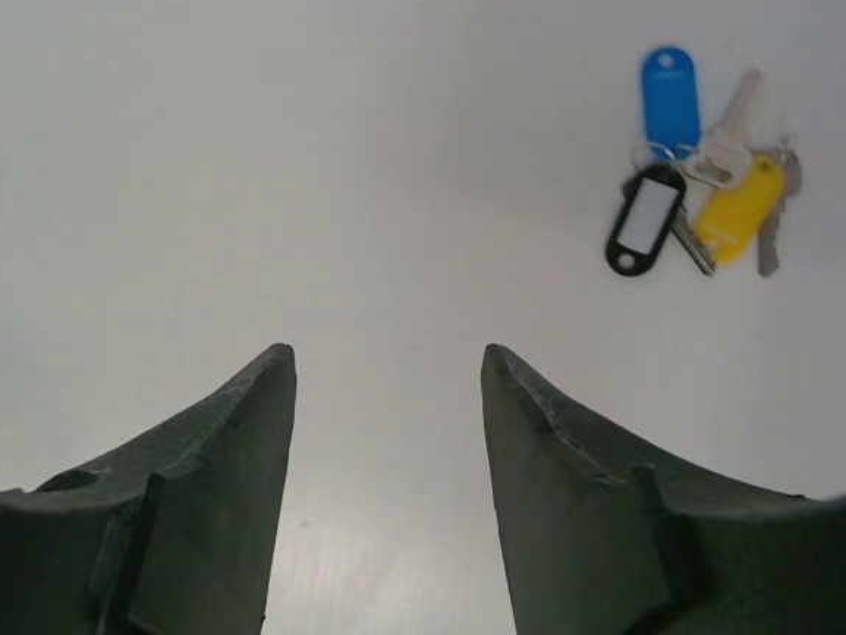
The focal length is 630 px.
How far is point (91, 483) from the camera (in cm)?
7.1
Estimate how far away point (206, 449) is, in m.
0.084
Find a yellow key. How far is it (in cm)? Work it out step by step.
Position in the image: (736, 210)
Edge pixels: (708, 247), (775, 158)
Apparent size = √((775 − 708)² + (247 − 158)²) = 111 px
True size ≈ 4.6 cm
Depth = focal length × true size ÷ apparent size = 630 × 4.6 ÷ 111 = 26.1 cm
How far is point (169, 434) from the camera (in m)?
0.090
